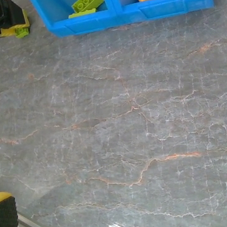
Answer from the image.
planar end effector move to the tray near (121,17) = 3 cm left; 3 cm up
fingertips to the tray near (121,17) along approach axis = 38 cm
